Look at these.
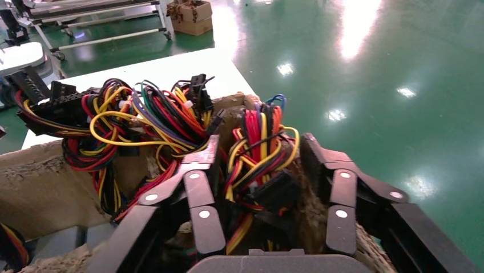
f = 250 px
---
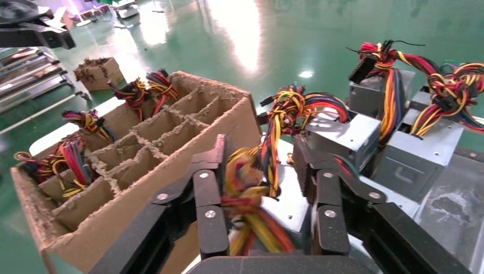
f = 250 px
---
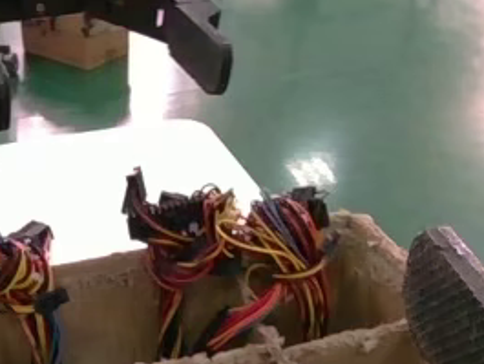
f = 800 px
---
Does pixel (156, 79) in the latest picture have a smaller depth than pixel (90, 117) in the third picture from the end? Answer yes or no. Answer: No.
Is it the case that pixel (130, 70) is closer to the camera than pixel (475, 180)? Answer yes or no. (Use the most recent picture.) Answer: No.
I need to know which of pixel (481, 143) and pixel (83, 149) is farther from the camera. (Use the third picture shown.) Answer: Pixel (481, 143).
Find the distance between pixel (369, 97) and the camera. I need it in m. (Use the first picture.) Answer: 1.93 m.
